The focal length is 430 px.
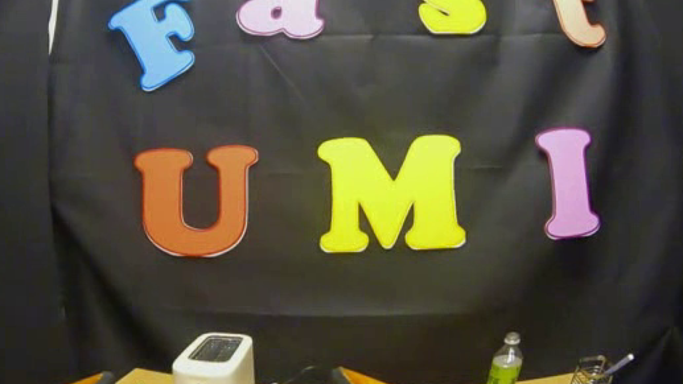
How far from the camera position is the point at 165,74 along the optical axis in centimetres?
98.0

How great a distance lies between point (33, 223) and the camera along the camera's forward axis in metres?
0.860

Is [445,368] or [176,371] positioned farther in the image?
[445,368]

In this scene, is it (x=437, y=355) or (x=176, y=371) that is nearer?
(x=176, y=371)

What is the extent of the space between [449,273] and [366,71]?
57.0 cm

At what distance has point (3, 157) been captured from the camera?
2.561ft

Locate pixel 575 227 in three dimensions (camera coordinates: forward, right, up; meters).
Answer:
(0.940, 0.594, -0.095)

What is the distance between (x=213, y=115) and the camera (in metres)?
0.985

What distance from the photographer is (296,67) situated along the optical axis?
0.984 meters

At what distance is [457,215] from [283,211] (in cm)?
41.1

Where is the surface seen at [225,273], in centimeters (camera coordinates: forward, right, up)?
(96.3, -27.2, -22.4)

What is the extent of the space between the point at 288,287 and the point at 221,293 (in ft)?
0.543

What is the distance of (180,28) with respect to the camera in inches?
38.39

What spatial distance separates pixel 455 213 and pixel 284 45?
0.611 meters

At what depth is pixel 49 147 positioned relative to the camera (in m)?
0.940

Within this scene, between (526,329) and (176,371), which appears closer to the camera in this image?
(176,371)

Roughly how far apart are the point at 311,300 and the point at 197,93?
2.095 ft

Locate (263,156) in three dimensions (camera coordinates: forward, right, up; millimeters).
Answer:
(984, -183, 96)

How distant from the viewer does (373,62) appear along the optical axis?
0.982 meters

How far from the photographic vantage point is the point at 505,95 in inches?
38.33

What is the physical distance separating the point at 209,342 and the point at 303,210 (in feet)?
1.306
